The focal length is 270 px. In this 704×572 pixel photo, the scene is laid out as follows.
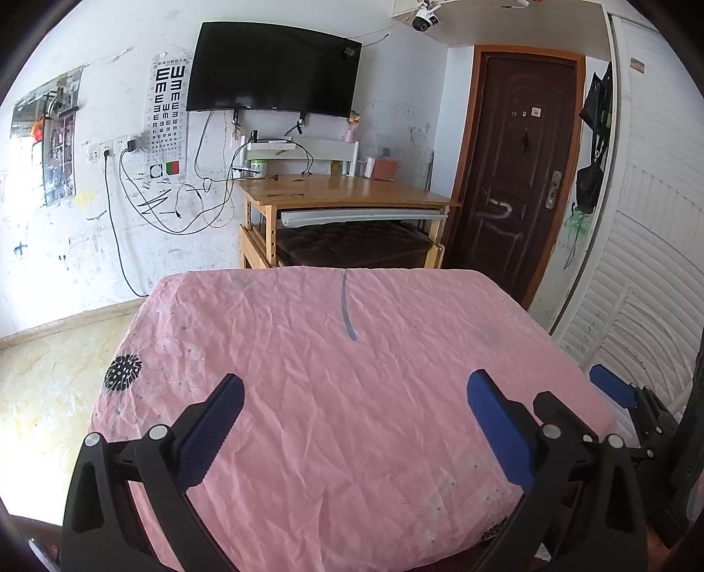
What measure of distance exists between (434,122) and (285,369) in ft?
7.598

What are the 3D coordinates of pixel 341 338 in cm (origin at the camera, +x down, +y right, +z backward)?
(4.4, -1.4, -29.5)

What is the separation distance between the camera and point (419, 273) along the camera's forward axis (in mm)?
465

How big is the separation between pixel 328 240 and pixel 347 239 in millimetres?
106

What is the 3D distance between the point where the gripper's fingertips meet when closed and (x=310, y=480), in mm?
96

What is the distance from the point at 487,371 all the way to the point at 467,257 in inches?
77.68

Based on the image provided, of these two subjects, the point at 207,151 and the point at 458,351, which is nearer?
the point at 458,351

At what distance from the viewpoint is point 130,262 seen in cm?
120.7

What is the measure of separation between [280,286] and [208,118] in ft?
4.513

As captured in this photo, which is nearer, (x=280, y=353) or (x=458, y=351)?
(x=280, y=353)

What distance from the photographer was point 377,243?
4.508 ft

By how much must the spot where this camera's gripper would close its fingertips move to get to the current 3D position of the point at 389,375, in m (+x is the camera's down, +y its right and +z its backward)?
(0.040, 0.034, -0.124)

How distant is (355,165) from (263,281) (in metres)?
1.546

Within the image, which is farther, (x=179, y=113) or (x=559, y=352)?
(x=179, y=113)

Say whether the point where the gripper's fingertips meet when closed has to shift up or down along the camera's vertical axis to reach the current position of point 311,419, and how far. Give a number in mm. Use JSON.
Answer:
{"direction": "down", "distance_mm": 62}

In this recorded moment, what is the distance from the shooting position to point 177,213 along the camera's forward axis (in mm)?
1244

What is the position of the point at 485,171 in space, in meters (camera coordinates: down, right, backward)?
(-0.962, 0.993, -1.702)

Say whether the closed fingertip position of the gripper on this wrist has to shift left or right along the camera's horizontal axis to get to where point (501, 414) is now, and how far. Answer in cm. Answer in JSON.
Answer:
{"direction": "right", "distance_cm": 5.0}

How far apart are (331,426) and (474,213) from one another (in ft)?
6.857

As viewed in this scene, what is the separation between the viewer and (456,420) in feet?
0.691

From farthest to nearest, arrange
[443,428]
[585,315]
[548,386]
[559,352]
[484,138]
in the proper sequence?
[484,138], [585,315], [559,352], [548,386], [443,428]

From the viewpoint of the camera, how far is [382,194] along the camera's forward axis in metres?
1.285

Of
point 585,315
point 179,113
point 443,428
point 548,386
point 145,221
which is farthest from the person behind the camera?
point 145,221

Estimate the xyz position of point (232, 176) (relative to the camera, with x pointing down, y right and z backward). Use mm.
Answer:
(-677, -668, -1274)

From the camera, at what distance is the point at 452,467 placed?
6.62 inches

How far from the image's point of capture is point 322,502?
0.139 meters

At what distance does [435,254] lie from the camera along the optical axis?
5.090 feet
